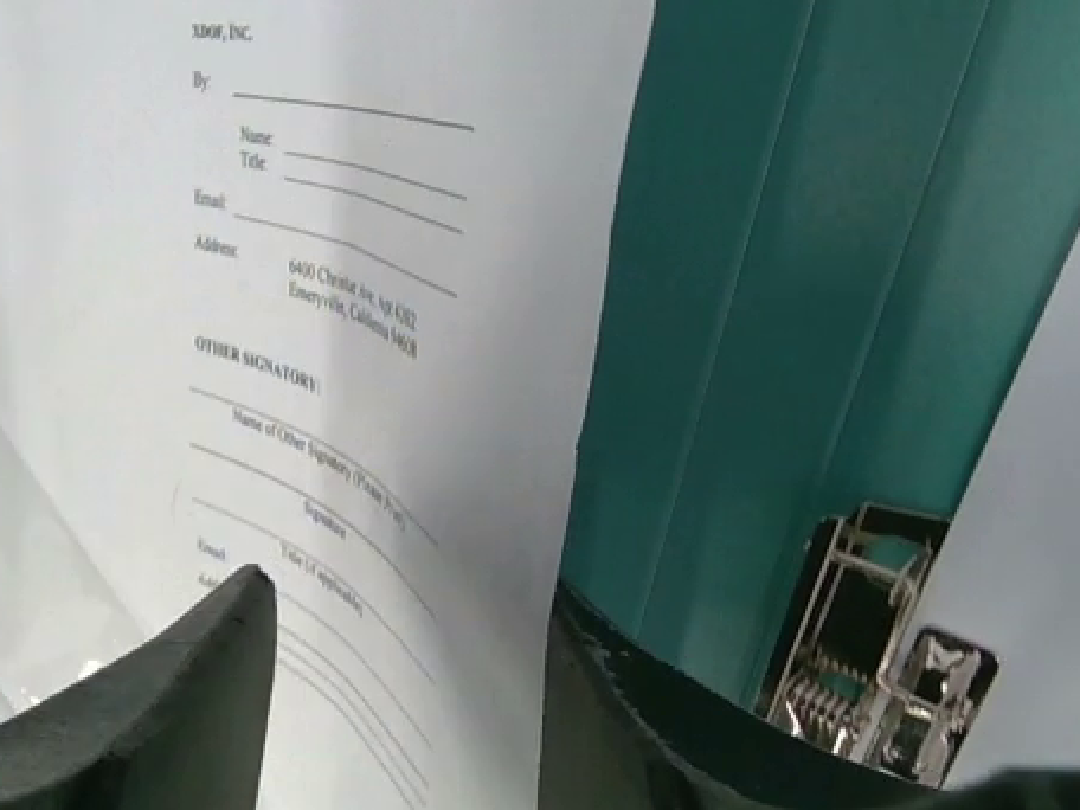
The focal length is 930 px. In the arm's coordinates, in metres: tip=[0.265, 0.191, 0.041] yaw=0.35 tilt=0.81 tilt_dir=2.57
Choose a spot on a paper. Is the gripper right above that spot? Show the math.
Paper: at (268, 148)
Where the gripper would land: (484, 531)
Gap right in the picture ≈ -0.047 m
Gap up in the picture ≈ 0.069 m
Picture right, in the arm's axes = (cos(yaw), sin(yaw)) = (cos(0.35), sin(0.35)) = (0.939, 0.343)
Picture up, in the arm's axes = (-sin(yaw), cos(yaw)) = (-0.343, 0.939)
Move = gap right × picture right + gap up × picture up = -0.047 × (0.939, 0.343) + 0.069 × (-0.343, 0.939) = (-0.068, 0.049) m
Goal = tip + move = (0.265, 0.191) + (-0.068, 0.049) = (0.197, 0.240) m
Distance to move = √((-0.068)² + 0.049²) = 0.084 m
Lined up (within 0.02 m)? 0.084 ≥ 0.02, so no
